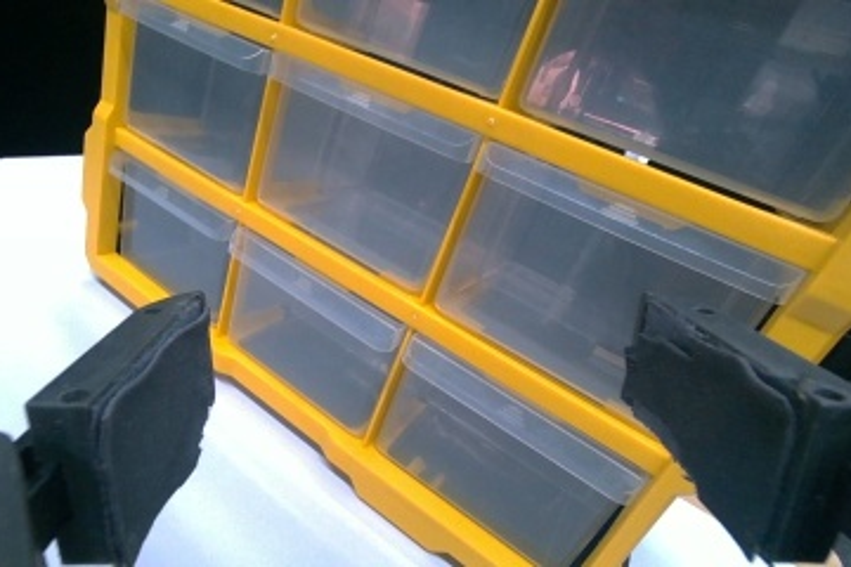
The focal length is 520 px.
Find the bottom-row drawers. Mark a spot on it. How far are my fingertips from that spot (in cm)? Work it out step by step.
Where the fingertips would meet: at (417, 313), depth ≈ 11.2 cm
Bottom-row drawers: at (509, 445), depth ≈ 24.0 cm
Ahead = object depth - fingertip depth = 24.0 - 11.2 = 12.8 cm
Right of the fingertips ≈ 5.3 cm
Down from the fingertips ≈ 7.0 cm
Distance = sqrt(ahead^2 + right^2 + down^2) = sqrt(12.8^2 + 5.3^2 + 7.0^2) = 15.5 cm
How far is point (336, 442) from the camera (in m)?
0.287
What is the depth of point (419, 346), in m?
0.245
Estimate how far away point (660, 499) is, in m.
0.201
